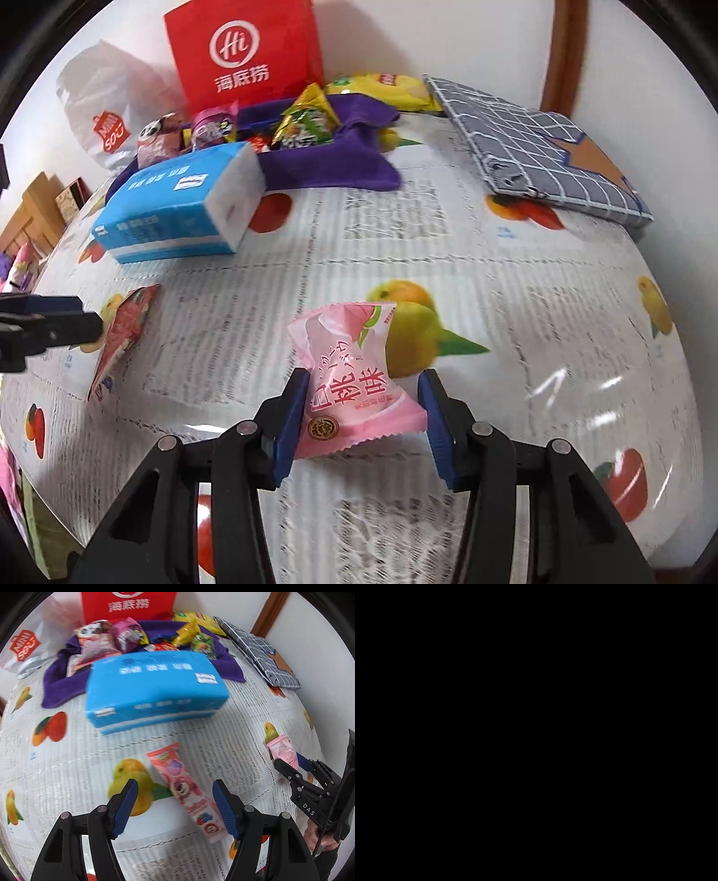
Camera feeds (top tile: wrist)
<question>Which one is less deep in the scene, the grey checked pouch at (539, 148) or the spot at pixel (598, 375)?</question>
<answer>spot at pixel (598, 375)</answer>
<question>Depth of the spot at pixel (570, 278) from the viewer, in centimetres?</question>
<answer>16.8</answer>
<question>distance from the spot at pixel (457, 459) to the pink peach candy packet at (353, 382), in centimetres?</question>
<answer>5.0</answer>
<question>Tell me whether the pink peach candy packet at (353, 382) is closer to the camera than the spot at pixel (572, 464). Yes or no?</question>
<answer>No.</answer>
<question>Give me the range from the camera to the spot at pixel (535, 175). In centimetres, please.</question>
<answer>20.1</answer>
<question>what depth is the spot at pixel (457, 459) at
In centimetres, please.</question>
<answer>6.6</answer>
